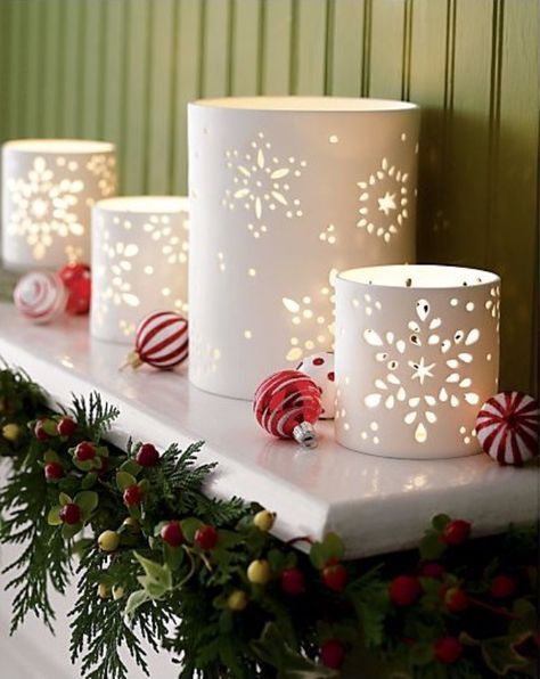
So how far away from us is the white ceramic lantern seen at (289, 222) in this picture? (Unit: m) Approximately 1.37 m.
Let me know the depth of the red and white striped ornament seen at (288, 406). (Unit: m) It's 1.31 m away.
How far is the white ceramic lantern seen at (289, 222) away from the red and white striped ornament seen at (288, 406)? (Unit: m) Estimated: 0.13 m.
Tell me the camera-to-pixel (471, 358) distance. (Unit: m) I'd say 1.28 m.
